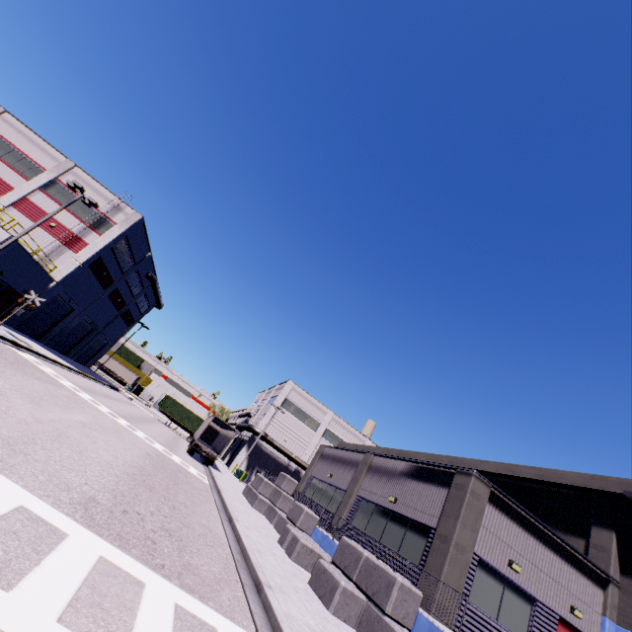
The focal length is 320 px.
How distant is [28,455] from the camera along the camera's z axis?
6508mm

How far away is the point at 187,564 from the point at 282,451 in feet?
133

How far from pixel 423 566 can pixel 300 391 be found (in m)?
38.2

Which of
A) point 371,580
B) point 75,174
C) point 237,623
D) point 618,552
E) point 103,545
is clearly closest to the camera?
point 103,545

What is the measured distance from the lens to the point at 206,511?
12.6 m

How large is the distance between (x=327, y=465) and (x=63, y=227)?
105 ft

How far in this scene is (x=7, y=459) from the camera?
5.78 meters

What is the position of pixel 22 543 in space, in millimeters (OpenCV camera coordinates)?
(-3730, 2890, 4012)

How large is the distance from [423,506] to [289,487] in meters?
10.9

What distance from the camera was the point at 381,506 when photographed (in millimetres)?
16250

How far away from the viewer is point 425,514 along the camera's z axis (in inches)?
535

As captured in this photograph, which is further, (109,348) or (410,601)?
(109,348)

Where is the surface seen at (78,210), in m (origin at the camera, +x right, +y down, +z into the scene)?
(-23.17, -10.26, 30.83)

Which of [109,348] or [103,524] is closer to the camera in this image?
[103,524]

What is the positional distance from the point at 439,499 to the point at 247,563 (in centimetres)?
852

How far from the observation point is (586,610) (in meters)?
12.8

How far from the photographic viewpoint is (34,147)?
102 feet

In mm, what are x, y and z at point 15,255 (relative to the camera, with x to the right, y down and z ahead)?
(-21440, -4330, 22531)

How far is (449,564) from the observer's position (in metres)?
11.2

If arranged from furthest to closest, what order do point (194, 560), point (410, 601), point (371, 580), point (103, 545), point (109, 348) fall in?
point (109, 348) > point (371, 580) > point (410, 601) > point (194, 560) > point (103, 545)

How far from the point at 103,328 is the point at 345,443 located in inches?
1408

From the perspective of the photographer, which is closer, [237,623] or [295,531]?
[237,623]

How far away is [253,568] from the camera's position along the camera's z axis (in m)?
8.61
